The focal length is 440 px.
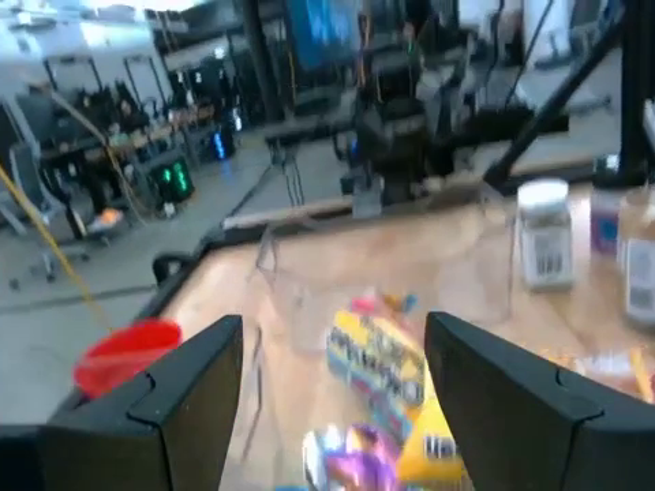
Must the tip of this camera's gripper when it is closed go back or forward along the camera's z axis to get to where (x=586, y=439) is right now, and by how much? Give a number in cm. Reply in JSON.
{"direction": "back", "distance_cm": 5.1}

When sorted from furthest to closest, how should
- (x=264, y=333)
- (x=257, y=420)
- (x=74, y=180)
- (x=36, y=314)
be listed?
(x=74, y=180), (x=36, y=314), (x=264, y=333), (x=257, y=420)

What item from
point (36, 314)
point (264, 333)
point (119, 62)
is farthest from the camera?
point (119, 62)

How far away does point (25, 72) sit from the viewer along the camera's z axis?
437.4cm

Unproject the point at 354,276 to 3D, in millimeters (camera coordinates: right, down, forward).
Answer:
(34, 42, 603)

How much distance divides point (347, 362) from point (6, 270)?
4378 millimetres

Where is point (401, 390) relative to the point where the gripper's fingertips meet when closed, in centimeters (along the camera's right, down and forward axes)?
(5.6, 9.2, 23.6)

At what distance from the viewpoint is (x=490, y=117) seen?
891 millimetres

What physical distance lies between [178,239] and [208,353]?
362.6cm

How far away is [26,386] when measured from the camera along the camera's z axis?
2.005 meters

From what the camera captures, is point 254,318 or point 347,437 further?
point 254,318

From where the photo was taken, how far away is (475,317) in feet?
1.506

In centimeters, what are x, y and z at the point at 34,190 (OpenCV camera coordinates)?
(-233.0, -44.0, 331.7)

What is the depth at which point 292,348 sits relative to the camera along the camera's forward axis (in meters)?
0.482

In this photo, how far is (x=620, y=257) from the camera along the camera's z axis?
0.392 meters

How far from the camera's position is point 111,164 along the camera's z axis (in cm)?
403.3

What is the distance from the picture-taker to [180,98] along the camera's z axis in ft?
15.099

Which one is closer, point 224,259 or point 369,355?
point 369,355

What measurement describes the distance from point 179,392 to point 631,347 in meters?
0.413

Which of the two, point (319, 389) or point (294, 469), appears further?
point (319, 389)

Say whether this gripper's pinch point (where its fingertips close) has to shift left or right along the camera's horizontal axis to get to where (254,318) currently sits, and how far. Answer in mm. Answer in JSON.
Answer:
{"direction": "left", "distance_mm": 95}

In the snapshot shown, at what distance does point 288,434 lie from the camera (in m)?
0.367

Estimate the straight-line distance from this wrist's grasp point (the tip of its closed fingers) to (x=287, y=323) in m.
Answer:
0.428

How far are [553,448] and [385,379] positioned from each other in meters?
0.301

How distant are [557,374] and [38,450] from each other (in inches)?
2.90

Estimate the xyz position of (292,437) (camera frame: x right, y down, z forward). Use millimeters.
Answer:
(-29, 159, 363)

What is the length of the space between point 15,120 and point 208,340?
486.7 centimetres
